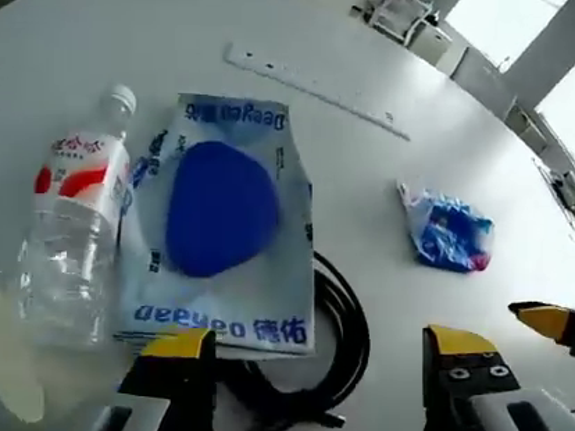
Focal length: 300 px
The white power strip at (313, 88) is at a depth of 14.3 inches.
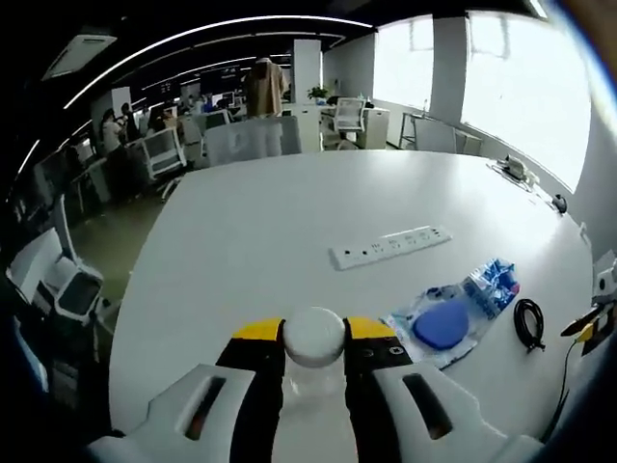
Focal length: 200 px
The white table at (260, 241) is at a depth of 15.7 inches.
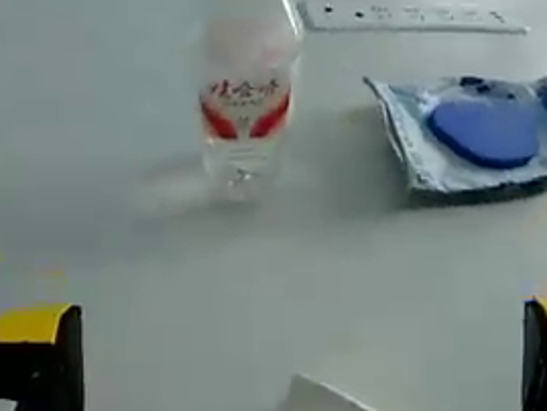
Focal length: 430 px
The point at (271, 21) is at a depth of 7.0 inches.
